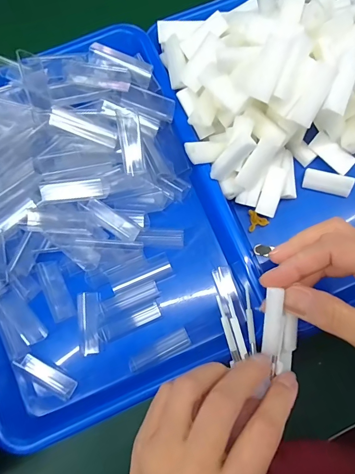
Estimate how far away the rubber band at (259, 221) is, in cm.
33.0
